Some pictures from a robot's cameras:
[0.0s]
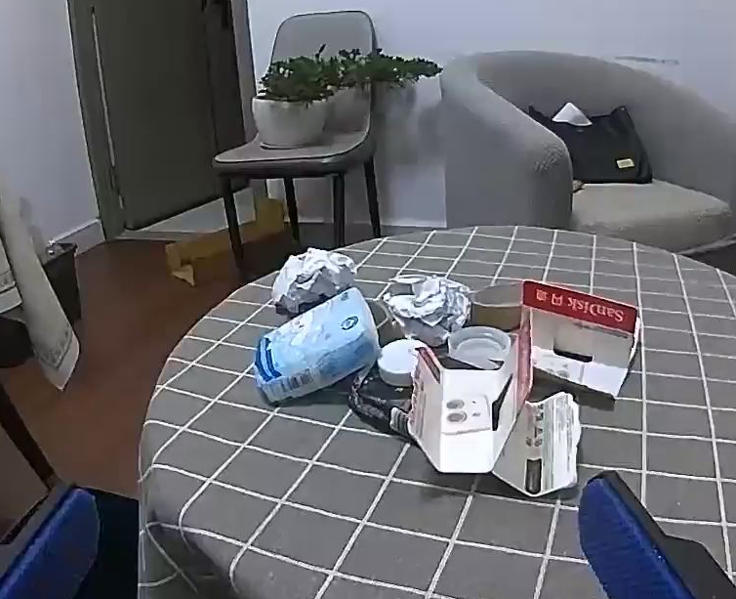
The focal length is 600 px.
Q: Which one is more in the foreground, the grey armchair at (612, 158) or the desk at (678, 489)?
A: The desk
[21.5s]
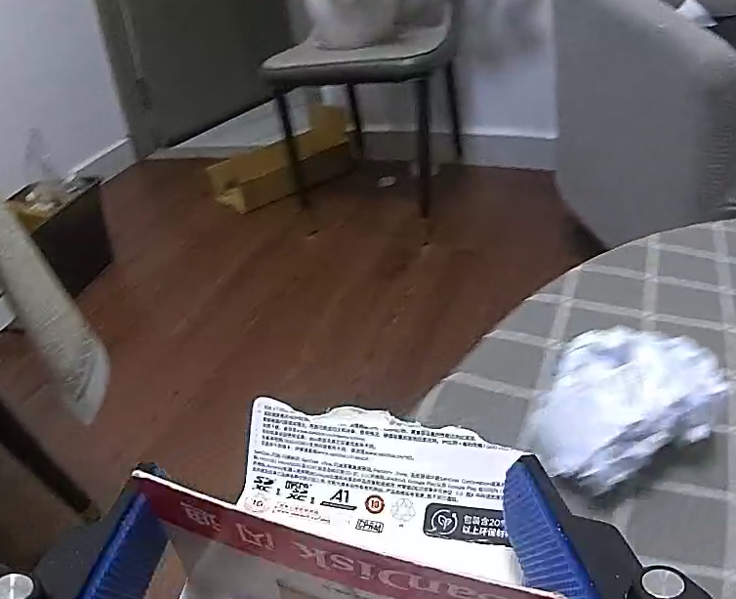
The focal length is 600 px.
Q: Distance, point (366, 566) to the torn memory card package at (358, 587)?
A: About 0.8 cm
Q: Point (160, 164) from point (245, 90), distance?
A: About 64.5 cm
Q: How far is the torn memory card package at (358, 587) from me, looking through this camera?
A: About 10.0 cm
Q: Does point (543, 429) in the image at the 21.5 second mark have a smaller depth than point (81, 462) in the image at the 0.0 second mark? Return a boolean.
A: True
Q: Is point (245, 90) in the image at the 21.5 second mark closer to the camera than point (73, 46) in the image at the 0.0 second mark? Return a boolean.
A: False
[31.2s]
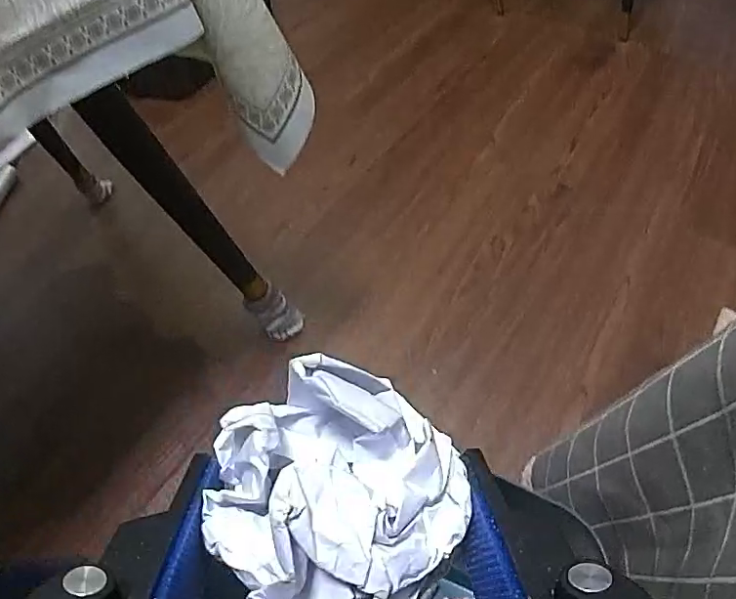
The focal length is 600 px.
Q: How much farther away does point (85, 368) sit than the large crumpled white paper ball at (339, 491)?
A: About 69.2 cm
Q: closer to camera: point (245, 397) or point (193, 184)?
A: Point (245, 397)
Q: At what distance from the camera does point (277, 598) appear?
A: About 9.1 cm
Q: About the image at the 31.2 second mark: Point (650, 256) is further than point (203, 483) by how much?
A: About 63.3 cm
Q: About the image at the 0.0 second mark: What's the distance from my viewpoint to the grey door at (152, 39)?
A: About 246.9 cm
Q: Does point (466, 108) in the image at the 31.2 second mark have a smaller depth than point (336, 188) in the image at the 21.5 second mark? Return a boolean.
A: True
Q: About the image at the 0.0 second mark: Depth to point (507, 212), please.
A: About 114.9 cm
